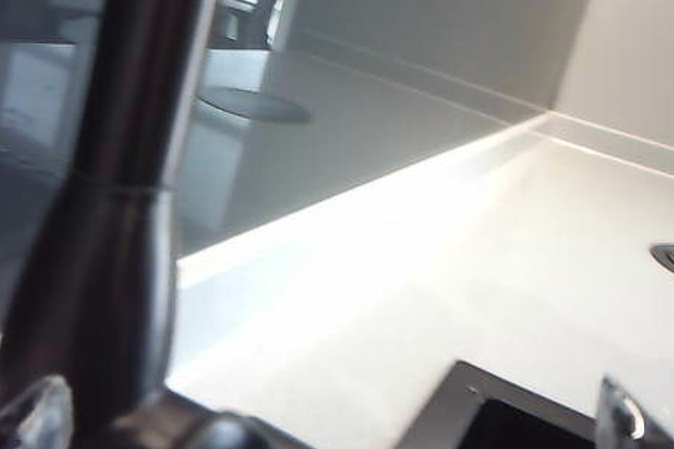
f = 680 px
Query: How far to the side of the end effector does the faucet pipe @ 150,71 lie? (Unit: centimetres) Number only. Use signs: + is left.
Result: +4.4
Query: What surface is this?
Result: A pale, whitish countertop
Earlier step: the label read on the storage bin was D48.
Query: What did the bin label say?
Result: D48
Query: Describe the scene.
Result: A pale countertop is brightly lit along its back edge, in front of a glossy grey panel with reflections. A thick dark pipe stands on the left, and a dark-framed item sits at the bottom. A small round fitting is partly visible at the right edge.
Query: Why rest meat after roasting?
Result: Resting lets the juices settle, so less runs out when the meat is cut.
Query: Along the approach direction, how far is the faucet pipe @ 150,71 past the fingertips? (Unit: centimetres) Number only.
Result: 7.0
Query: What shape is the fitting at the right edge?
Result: Round
